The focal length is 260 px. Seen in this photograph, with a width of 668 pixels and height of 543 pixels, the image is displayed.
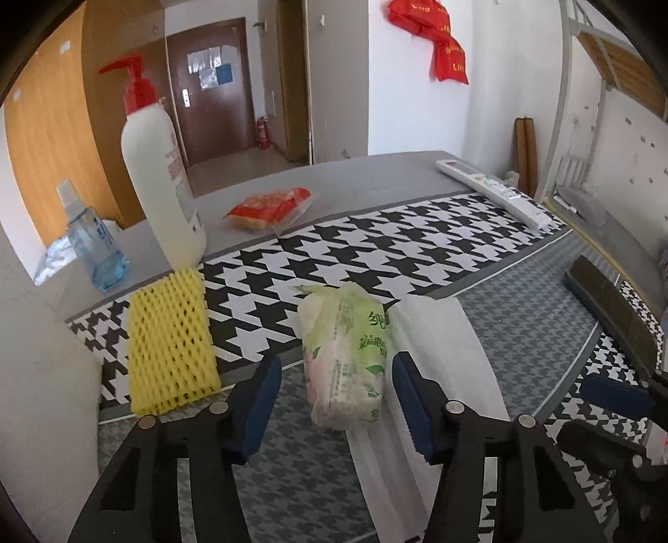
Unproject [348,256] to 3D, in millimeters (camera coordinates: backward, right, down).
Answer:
(-210, 10, -28)

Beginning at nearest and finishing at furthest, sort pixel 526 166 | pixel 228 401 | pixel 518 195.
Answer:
pixel 228 401 < pixel 518 195 < pixel 526 166

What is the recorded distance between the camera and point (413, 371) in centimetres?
9.8

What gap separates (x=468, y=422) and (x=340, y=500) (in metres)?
0.076

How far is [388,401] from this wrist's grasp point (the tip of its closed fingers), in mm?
38

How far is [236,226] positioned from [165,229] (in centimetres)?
8.7

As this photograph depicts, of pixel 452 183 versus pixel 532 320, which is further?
pixel 452 183

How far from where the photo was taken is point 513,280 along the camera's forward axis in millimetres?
187

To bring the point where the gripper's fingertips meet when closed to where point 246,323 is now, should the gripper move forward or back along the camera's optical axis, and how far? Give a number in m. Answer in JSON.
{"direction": "forward", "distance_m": 0.035}

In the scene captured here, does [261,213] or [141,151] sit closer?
[141,151]

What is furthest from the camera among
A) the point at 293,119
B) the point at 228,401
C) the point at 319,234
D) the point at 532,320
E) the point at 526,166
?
the point at 293,119

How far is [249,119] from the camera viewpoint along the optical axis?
2798 mm

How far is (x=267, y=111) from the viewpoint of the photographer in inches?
105.64

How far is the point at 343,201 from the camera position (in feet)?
0.898

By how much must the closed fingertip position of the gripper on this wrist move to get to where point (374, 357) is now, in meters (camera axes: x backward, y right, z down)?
(0.015, 0.018, -0.004)

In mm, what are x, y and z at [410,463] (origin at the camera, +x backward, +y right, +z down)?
(-103, 37, 86)

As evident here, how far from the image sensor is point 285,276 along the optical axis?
0.195m

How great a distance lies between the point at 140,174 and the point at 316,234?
16.2cm

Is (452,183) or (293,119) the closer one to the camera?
(452,183)

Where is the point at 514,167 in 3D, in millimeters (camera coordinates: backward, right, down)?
(-1628, 1528, -1059)

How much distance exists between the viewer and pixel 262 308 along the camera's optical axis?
174 millimetres

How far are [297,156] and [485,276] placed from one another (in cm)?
270.4

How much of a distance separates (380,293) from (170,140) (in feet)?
0.656

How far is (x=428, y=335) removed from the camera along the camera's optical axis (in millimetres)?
148

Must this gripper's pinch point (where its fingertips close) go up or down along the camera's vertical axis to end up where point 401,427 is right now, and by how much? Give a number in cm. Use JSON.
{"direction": "down", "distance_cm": 3.6}

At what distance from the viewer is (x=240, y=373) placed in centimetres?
14.1

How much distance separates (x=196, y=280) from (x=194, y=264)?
32mm
